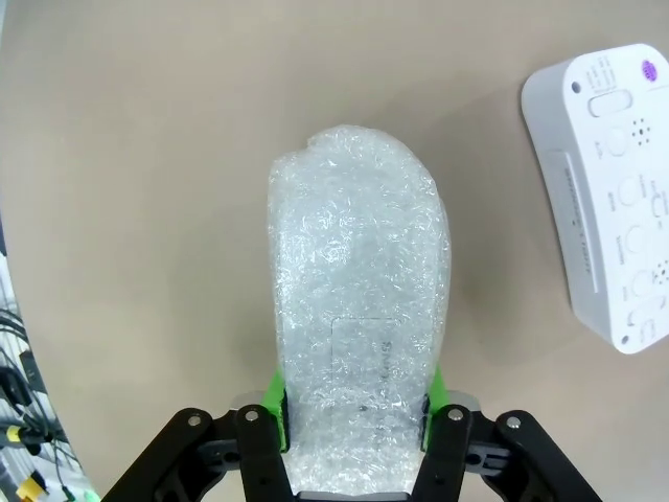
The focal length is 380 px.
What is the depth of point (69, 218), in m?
0.193
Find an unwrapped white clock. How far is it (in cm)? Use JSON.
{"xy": [612, 188], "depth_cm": 11.8}
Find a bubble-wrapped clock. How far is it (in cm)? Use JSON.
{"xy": [361, 272], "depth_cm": 10.4}
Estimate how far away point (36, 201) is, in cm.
19.3
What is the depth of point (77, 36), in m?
0.163
